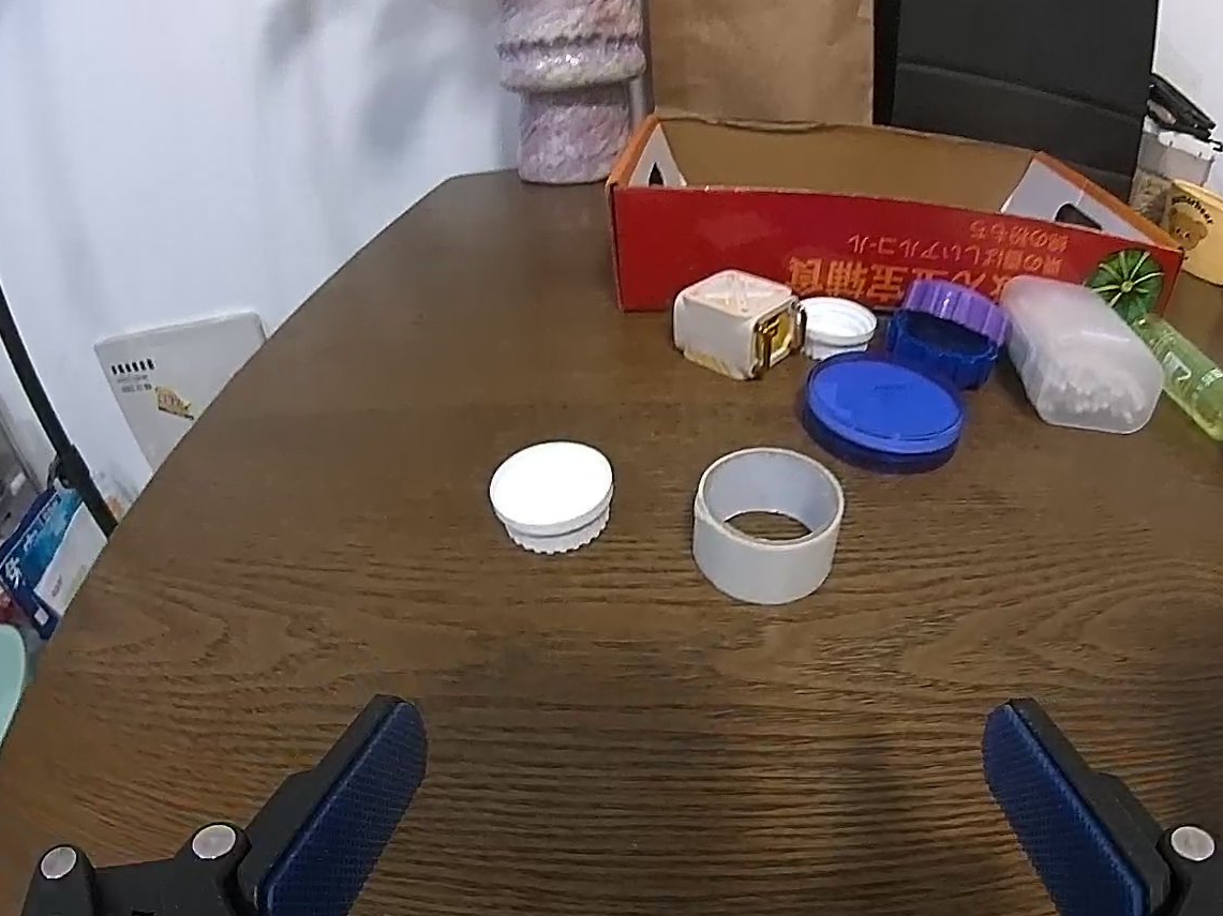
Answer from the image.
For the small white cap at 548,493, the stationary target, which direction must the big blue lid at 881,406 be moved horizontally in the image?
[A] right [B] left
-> B
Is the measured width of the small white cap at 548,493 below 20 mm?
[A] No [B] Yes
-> A
